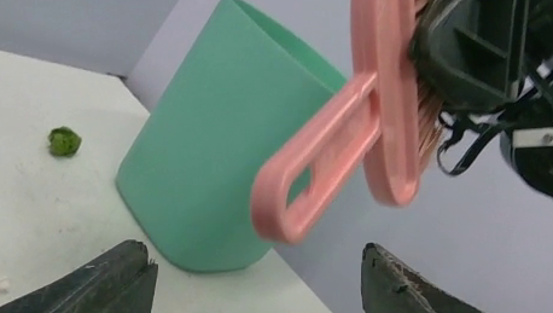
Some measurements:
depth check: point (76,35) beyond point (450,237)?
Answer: yes
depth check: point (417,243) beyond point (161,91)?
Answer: no
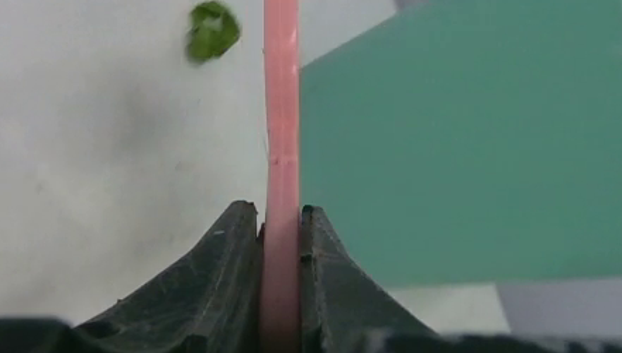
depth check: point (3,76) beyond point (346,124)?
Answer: no
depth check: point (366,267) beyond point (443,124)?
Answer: yes
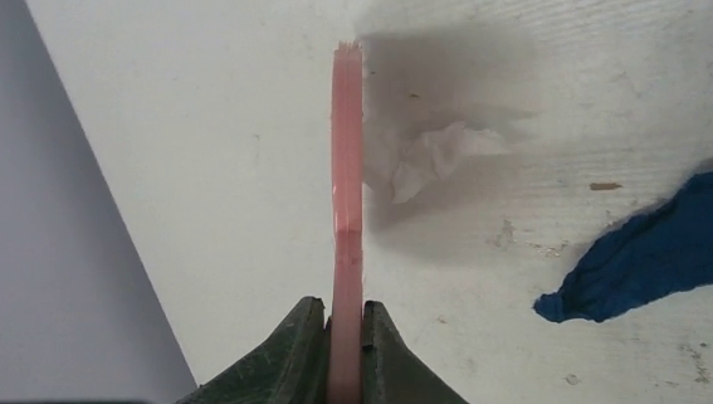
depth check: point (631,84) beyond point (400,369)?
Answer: yes
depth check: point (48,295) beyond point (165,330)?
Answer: no
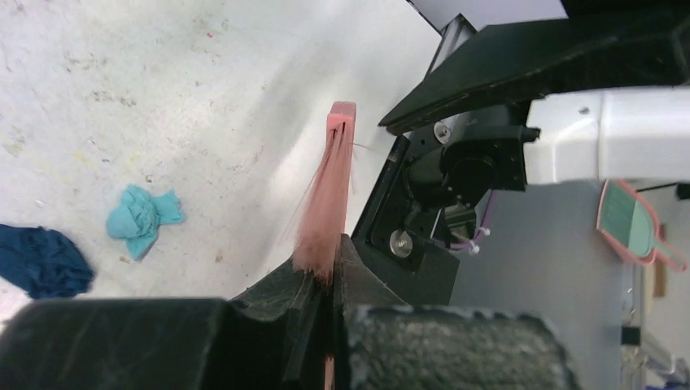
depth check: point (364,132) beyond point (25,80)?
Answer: yes
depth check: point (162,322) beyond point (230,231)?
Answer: no
